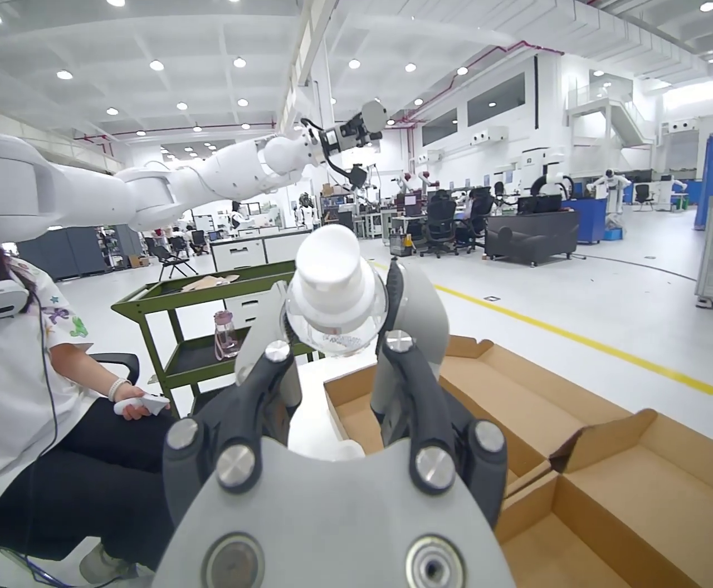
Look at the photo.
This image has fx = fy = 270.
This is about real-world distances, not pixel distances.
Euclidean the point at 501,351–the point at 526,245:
2.99m.
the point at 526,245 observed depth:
3.02m.
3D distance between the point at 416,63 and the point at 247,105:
3.74m.
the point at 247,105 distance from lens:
5.88m.
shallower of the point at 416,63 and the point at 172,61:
The point at 172,61.
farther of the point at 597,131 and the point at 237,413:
The point at 597,131.
